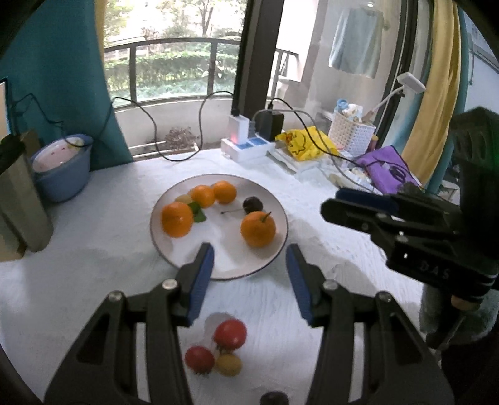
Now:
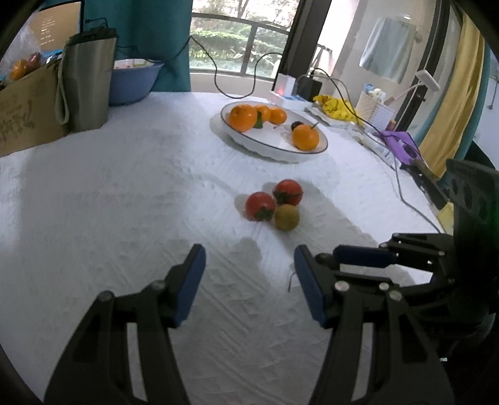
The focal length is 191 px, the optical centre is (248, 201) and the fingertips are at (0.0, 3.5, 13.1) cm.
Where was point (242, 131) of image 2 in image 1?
[181, 236]
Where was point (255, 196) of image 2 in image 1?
[193, 353]
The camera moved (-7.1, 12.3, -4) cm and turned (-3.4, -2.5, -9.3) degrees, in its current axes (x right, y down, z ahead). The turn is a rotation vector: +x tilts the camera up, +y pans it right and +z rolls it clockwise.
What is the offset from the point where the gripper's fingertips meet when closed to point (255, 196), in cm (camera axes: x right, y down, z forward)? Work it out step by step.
Match in image 1: (193, 353)
Lens distortion: too large to triangulate
Depth ≈ 17.1 cm
Right of the camera = (x − centre x) × depth / focal length = (255 − 248) × 17.1 / 191 = 0.6 cm
Down from the camera = (y − centre y) × depth / focal length = (196 − 201) × 17.1 / 191 = -0.4 cm
From the fingertips = (right, down, depth) − fingertips = (0.6, -0.4, 17.1) − (0.0, 3.5, 13.1) = (0.6, -3.9, 4.0) cm
Between the fingers? no
